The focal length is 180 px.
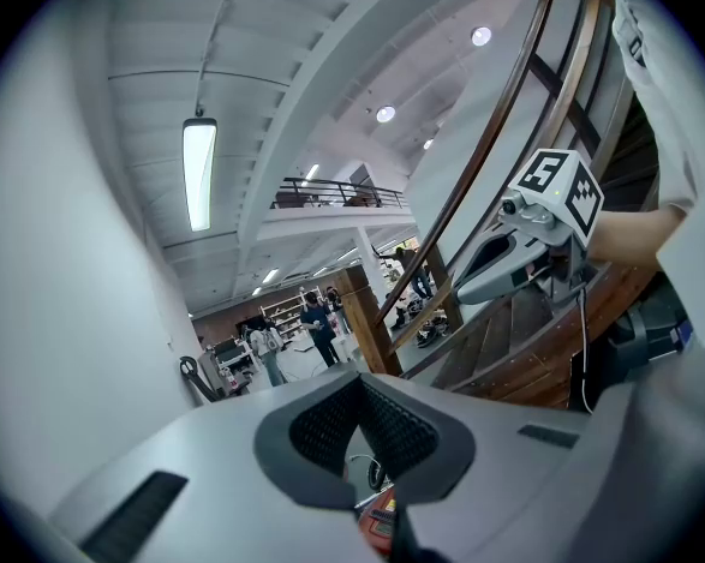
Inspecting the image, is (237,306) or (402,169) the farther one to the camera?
(402,169)

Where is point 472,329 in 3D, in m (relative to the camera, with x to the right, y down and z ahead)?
(0.525, 0.209, 0.688)

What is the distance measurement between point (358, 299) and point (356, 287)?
0.244 ft

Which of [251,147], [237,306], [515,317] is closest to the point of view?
[515,317]

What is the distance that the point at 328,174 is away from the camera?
5.80 metres

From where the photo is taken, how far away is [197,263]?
284.2cm

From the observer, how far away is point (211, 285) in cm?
413.6

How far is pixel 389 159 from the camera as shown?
6151mm

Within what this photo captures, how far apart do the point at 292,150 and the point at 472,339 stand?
229.2 centimetres

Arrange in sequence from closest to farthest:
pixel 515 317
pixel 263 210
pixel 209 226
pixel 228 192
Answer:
pixel 515 317, pixel 209 226, pixel 228 192, pixel 263 210

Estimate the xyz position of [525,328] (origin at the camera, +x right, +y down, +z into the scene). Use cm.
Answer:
(92.7, 24.6, 72.7)

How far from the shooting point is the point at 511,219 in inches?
6.47

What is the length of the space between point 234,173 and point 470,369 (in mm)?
2564

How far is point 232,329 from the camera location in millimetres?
5226

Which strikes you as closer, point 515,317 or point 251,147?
point 515,317

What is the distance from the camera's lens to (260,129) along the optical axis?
3.740ft

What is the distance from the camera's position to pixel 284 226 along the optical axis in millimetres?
2982

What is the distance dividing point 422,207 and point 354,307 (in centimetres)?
168.2

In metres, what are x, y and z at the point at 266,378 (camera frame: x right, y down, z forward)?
(-2.284, 2.536, 4.159)

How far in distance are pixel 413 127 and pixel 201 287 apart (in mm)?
7951

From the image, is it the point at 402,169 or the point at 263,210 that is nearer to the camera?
the point at 263,210

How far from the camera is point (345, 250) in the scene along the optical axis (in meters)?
5.57

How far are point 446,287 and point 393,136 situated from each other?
653.6 centimetres
